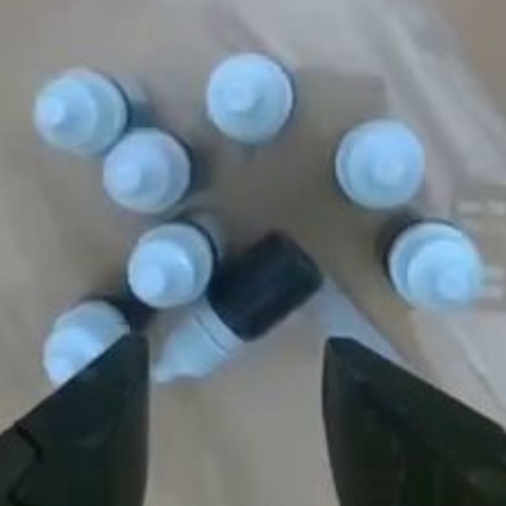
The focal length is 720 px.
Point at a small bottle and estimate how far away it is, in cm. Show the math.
Pixel: (251, 86)
Edge pixels: (250, 54), (250, 142)
Apparent size = 142 − 54 = 88 px
Real size ≈ 1.8 cm
Depth = focal length × real size / apparent size = 720 × 1.8 / 88 = 14.7 cm
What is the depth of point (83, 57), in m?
0.191
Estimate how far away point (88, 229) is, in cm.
19.9
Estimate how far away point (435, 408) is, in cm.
8.1
